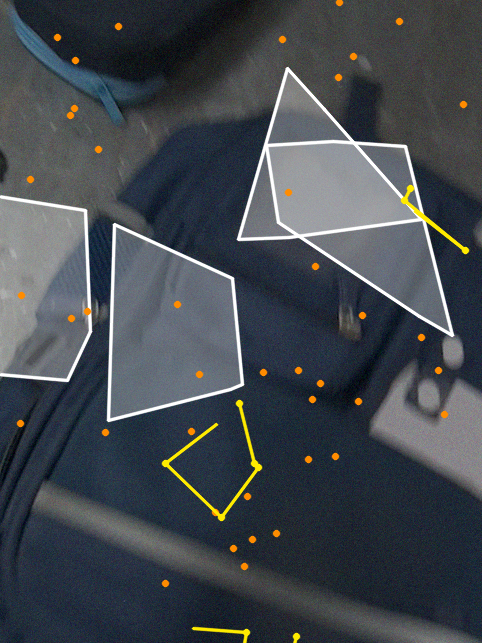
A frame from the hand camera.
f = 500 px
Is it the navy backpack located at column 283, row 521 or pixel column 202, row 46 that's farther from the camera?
pixel column 202, row 46
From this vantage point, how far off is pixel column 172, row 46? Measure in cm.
39.0
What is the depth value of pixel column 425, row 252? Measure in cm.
32.7
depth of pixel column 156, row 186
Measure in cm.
34.5
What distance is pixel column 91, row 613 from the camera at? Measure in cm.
18.8
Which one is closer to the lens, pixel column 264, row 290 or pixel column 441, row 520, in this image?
pixel column 441, row 520
